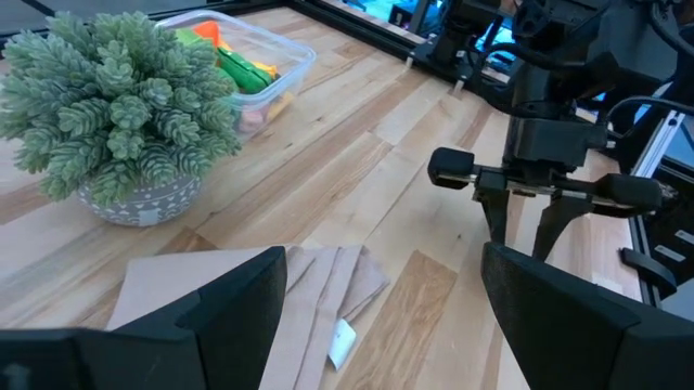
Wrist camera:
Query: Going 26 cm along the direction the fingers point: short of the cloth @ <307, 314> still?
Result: no
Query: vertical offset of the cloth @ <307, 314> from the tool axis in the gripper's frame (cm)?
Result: 10.4 cm down
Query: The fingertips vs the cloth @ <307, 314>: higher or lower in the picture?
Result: higher
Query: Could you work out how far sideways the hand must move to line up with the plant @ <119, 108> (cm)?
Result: 14.4 cm to the left
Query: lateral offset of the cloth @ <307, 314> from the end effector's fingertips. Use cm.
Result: 4.1 cm to the left
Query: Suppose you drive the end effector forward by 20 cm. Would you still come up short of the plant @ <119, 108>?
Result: no
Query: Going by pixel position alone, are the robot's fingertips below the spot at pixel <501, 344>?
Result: no
